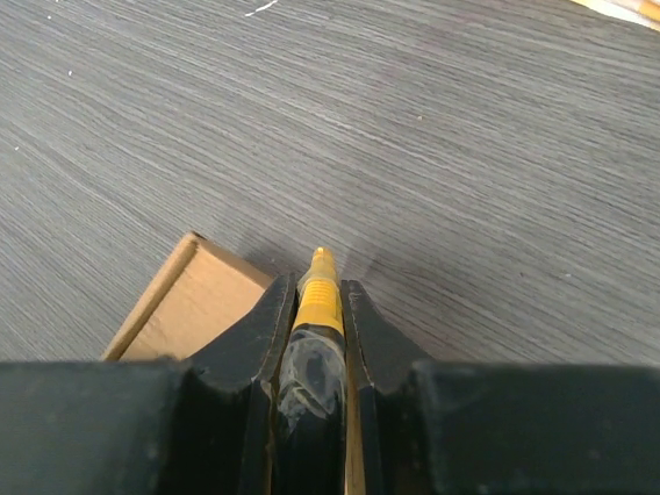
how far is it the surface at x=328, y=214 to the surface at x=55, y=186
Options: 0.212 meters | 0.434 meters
0.212 meters
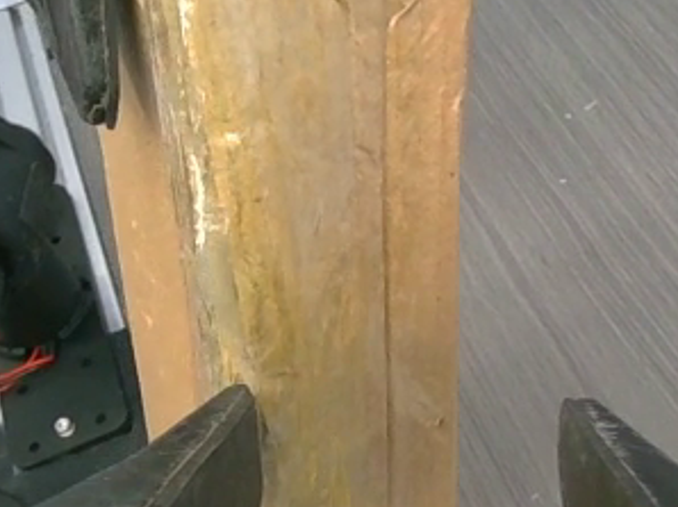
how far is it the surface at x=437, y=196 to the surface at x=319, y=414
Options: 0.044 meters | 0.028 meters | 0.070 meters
0.044 meters
